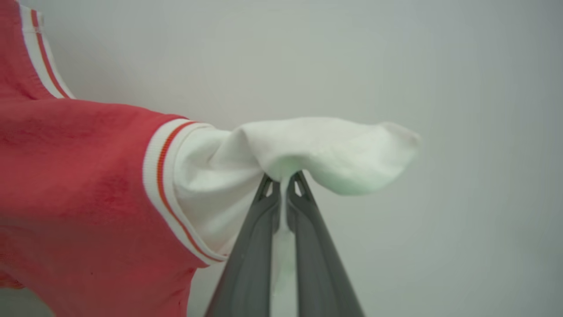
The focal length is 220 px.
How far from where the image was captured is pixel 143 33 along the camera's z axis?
23.8 centimetres

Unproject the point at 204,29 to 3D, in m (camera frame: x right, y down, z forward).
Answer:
(-0.083, -0.139, 0.234)

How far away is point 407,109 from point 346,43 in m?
0.106

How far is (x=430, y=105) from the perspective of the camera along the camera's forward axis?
0.818ft

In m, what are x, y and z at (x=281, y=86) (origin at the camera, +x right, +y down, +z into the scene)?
(0.002, -0.082, 0.254)

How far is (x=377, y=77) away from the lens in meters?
0.246

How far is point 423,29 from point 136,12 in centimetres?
32.6

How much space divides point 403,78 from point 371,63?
0.042 metres

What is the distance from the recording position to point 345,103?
251 mm

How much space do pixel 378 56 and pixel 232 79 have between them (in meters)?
0.167

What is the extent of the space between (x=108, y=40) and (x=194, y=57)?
105mm

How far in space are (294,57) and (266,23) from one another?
0.044 m

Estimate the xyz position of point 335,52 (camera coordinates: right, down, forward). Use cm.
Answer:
(6.1, -11.6, 23.8)

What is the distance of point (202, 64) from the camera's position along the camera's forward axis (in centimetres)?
24.2

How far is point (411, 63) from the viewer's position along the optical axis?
239mm

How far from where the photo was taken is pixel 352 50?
23.7cm

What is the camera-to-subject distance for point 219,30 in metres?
0.233

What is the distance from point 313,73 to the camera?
249 millimetres
